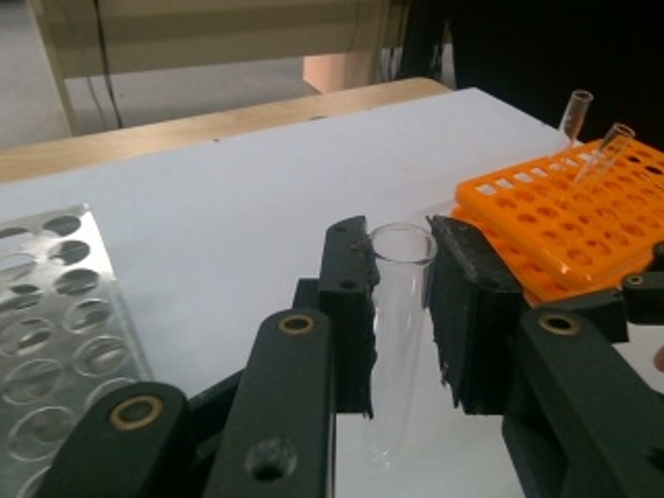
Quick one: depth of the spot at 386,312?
0.10 metres.
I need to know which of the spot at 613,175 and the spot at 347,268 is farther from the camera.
The spot at 613,175.
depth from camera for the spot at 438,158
0.48 metres.
